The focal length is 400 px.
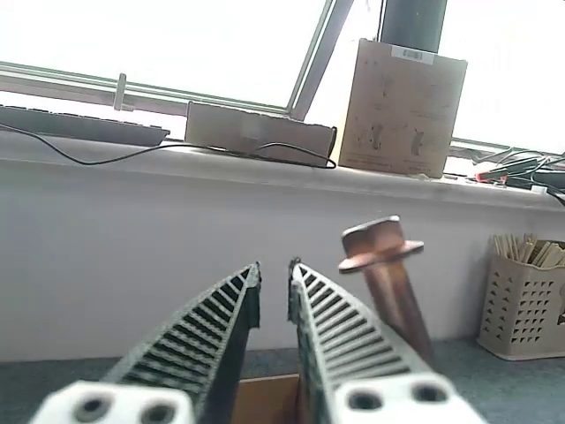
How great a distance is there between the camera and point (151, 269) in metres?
0.49

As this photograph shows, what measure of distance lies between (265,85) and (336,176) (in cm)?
47.6

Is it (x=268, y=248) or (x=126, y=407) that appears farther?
(x=268, y=248)

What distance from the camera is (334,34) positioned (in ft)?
2.84

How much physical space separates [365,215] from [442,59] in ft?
0.81

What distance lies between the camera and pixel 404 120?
1.886 ft

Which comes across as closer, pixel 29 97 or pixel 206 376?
pixel 206 376

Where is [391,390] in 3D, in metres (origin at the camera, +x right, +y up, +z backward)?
(0.022, -0.036, -0.081)

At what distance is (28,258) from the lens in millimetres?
450

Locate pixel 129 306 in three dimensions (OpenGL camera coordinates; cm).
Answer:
(-19.0, -11.7, -49.5)

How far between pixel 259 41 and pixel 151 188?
51.0 centimetres

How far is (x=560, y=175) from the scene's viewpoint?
64.5 cm

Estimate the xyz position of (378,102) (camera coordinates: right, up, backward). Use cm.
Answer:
(13.4, 15.3, -55.7)

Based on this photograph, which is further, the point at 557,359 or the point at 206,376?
the point at 557,359

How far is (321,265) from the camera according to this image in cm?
56.4

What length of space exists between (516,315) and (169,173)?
541 mm

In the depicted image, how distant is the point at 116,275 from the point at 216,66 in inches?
21.01

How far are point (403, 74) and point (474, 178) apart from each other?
22.8cm

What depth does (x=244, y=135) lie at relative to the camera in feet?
1.56

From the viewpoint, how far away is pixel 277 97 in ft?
3.07

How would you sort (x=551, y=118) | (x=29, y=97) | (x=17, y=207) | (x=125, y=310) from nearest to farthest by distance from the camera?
(x=17, y=207)
(x=125, y=310)
(x=29, y=97)
(x=551, y=118)

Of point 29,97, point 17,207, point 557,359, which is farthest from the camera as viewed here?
point 29,97

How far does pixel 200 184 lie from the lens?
1.594ft
